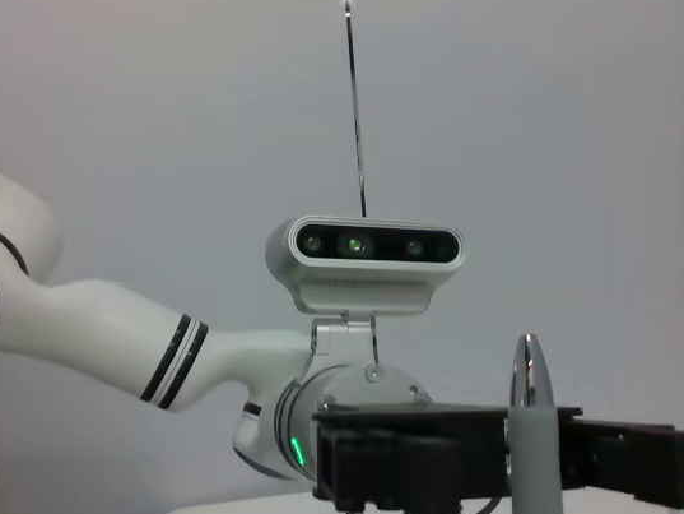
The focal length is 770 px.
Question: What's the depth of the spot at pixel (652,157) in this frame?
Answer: roughly 0.789 meters

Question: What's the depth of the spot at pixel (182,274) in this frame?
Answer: roughly 0.767 meters

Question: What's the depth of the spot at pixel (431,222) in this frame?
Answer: roughly 0.781 meters

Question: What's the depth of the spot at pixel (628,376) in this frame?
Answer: roughly 0.827 meters

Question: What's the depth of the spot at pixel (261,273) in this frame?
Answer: roughly 0.777 meters

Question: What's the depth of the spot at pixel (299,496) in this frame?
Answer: roughly 0.802 meters

